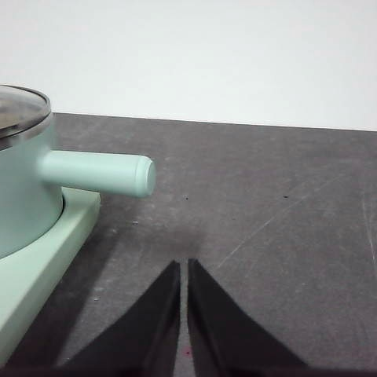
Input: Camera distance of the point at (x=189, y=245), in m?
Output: 0.364 metres
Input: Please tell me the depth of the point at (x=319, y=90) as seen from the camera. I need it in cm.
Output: 67.5 centimetres
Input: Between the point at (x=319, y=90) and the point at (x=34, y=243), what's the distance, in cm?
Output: 59.0 centimetres
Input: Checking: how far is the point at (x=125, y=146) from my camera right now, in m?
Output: 0.596 metres
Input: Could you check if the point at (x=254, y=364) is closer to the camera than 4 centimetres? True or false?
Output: false
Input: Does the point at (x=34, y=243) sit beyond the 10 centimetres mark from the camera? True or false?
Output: true
